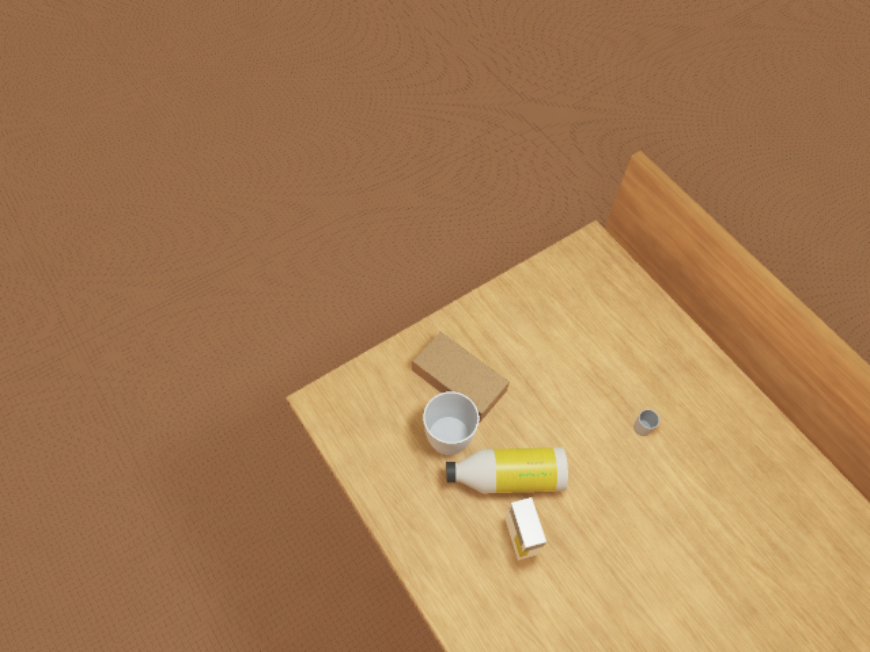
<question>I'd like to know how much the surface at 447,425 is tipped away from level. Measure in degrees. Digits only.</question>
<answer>1</answer>
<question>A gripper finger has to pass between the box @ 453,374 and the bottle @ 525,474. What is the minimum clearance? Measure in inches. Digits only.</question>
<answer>2</answer>
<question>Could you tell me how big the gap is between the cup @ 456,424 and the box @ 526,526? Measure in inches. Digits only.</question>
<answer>4</answer>
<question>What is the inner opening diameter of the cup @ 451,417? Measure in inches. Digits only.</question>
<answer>3</answer>
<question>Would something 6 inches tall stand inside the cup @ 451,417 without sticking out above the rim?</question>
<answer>no</answer>
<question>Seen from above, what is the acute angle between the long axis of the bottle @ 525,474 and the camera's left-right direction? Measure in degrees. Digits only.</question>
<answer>2</answer>
